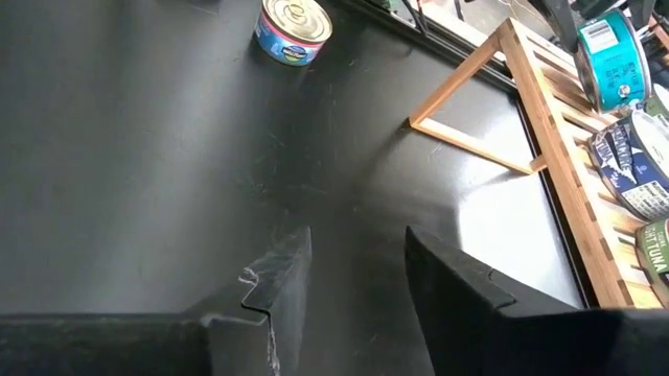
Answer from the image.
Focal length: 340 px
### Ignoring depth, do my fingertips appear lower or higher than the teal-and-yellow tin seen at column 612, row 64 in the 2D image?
Lower.

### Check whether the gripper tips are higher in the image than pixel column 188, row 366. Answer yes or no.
Yes.

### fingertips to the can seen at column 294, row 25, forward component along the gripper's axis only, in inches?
Roughly 12.8 in.

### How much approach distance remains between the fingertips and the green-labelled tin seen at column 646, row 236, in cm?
Roughly 10.5 cm.

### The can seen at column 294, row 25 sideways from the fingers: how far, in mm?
54 mm left.

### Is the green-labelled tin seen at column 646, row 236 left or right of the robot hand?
Right.

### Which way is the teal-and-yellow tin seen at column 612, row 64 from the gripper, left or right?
Right.

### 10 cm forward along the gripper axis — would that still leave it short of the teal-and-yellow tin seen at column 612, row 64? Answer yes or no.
Yes.

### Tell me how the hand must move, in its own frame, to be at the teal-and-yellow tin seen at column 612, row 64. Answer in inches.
8.3 in right, 2.1 in up, 7.5 in forward.

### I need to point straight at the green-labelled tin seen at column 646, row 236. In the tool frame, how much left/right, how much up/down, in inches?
7.9 in right, 2.1 in down.

